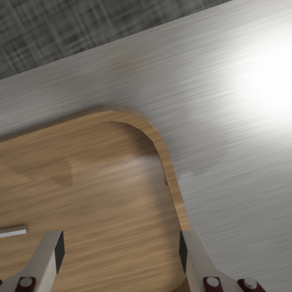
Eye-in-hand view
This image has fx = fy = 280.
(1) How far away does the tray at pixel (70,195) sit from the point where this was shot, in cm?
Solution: 20.7 cm
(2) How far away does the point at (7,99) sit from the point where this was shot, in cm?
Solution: 18.8 cm
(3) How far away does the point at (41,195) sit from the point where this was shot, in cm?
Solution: 20.6 cm
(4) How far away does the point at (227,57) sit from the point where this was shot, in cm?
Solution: 19.2 cm
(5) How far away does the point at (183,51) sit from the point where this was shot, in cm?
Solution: 18.8 cm
